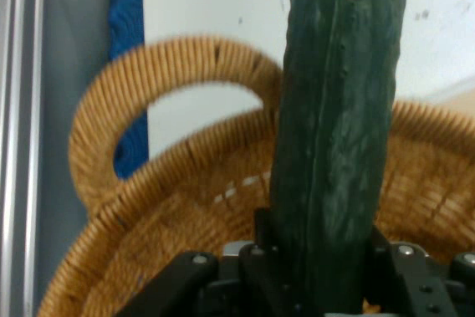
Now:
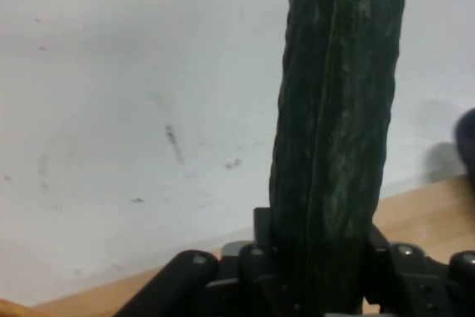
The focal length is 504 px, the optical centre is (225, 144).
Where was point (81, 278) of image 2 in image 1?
hidden
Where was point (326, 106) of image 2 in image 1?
moved
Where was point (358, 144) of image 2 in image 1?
moved
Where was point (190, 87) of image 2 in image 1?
out of view
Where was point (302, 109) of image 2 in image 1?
moved
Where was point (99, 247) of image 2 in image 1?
hidden
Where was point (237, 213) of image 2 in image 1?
out of view
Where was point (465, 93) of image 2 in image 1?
out of view
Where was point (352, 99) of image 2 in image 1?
moved
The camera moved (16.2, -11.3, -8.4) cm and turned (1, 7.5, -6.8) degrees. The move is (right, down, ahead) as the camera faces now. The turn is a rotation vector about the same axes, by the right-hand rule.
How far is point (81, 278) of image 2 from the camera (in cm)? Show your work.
Match in image 1: hidden, so can't triangulate
Depth ≈ 41.4 cm
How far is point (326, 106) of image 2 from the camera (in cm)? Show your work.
Match in image 1: it moved, so can't triangulate
Depth ≈ 13.2 cm
